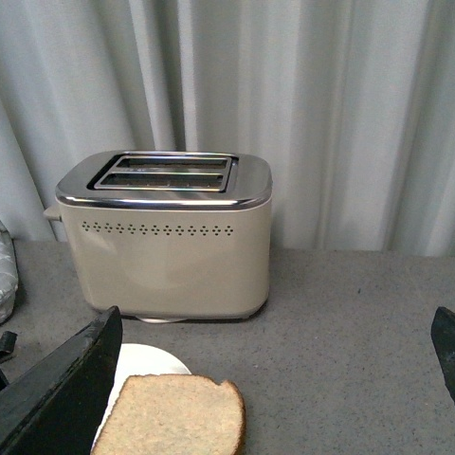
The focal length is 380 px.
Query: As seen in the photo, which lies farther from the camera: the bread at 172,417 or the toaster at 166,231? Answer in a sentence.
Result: Looking at the bread at 172,417 and the toaster at 166,231, the one further back is the toaster.
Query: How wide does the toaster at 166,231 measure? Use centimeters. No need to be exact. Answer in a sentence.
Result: The estimated width of the toaster at 166,231 is 23 centimeters.
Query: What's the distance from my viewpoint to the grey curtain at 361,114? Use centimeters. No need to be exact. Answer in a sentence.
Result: The camera sees the grey curtain at 361,114 at a depth of 55 centimeters.
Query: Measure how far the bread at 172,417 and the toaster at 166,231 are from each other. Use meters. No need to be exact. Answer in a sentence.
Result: The 3D distance between the bread at 172,417 and the toaster at 166,231 comes to 0.18 meters.
